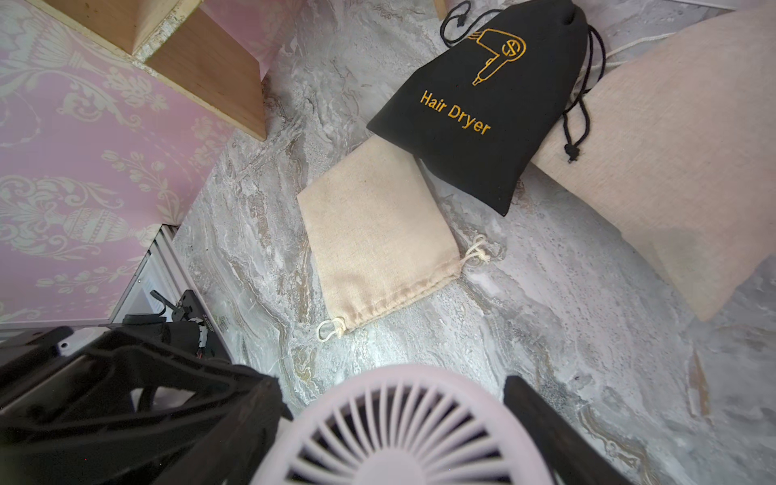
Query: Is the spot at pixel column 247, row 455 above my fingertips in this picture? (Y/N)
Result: N
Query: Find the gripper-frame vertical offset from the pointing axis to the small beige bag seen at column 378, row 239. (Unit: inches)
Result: 3.5 inches down
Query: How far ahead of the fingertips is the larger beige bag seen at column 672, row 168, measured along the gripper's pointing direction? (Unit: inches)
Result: 6.0 inches
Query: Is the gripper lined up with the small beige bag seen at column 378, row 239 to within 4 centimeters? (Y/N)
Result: N
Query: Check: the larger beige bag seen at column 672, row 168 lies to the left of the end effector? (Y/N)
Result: N
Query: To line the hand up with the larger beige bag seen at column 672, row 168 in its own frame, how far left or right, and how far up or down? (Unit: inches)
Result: 8.7 inches right, then 1.5 inches up
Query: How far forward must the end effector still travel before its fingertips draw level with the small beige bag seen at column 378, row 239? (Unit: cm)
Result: 29.0 centimeters
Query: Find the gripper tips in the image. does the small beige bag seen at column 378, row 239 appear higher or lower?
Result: higher
